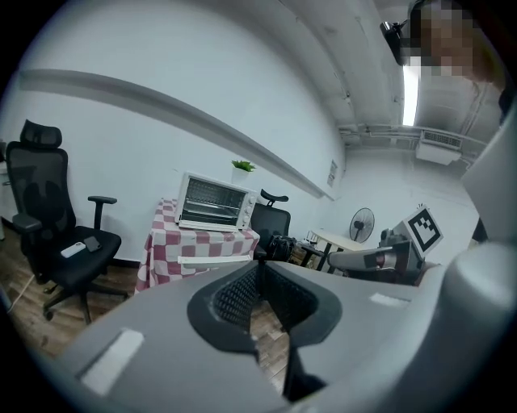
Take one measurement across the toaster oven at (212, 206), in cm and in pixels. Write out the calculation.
True span ≈ 40.3 cm
Edges: (178, 198), (251, 215)
Span in the image = √((251 − 178)² + (215 − 198)²) = 75 px
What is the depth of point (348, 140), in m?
2.354
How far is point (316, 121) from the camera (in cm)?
158.8
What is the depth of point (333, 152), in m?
2.132
